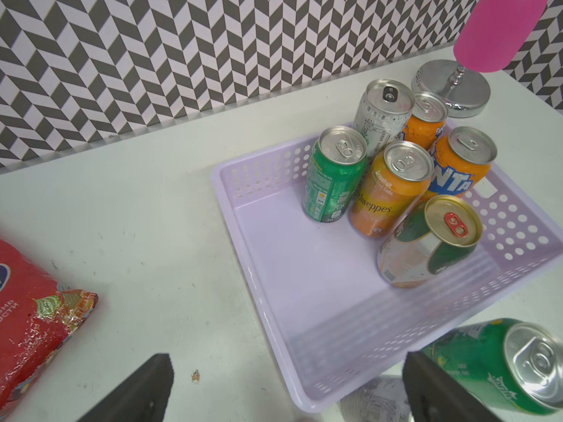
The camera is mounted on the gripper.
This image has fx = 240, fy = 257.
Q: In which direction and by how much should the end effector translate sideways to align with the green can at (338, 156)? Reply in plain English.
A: Lining my fingers up with the green can at (338, 156) takes a sideways move of 6.9 centimetres to the right.
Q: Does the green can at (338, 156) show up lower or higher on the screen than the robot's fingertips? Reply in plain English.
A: The green can at (338, 156) is higher in the image.
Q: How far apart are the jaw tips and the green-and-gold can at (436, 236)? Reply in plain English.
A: The Euclidean distance from the gripper fingertips to the green-and-gold can at (436, 236) is 20.4 centimetres.
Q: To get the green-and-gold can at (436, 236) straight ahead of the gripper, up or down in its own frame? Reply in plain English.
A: For pointing at the green-and-gold can at (436, 236), the required vertical shift in the gripper's own frame is down.
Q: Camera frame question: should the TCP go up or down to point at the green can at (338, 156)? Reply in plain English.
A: Pointing the TCP at the green can at (338, 156) means moving it in the image up.
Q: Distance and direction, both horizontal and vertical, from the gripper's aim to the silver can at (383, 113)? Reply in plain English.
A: In the wrist camera view, aligning the jaws with the silver can at (383, 113) takes a move of 11.4 centimetres to the right and 6.8 centimetres up.
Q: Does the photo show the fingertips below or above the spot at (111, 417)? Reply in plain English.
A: The fingertips appear above the spot at (111, 417) in the photo.
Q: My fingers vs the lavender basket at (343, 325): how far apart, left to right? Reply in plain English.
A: The left/right displacement of the lavender basket at (343, 325) relative to the tool tip is 8.0 centimetres to the right.
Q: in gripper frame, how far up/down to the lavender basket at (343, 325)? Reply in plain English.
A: The up/down offset of the lavender basket at (343, 325) from the tool axis, in the end effector's frame, is 15.1 centimetres down.
